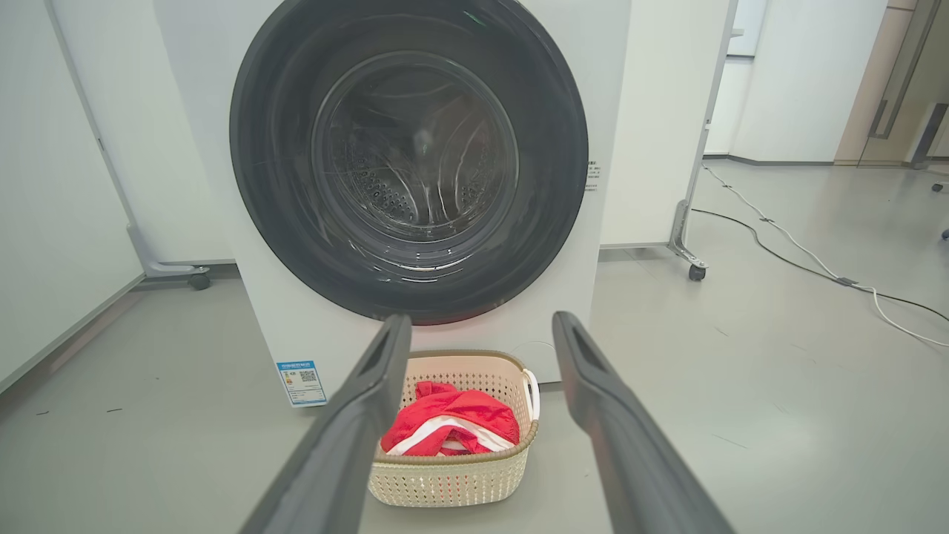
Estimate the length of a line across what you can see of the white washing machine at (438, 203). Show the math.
True size ≈ 54.3 cm
Edge pixels: (218, 203), (603, 203)
Apparent size = 603 − 218 = 385 px
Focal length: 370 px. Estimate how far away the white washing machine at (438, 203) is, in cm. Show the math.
Distance = focal length × true size ÷ apparent size = 370 × 54.3 ÷ 385 = 52.2 cm
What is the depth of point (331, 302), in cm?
57.5
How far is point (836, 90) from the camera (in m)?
2.482
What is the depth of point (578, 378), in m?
0.084
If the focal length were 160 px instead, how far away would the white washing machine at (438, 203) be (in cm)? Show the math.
Distance = focal length × true size ÷ apparent size = 160 × 54.3 ÷ 385 = 22.6 cm
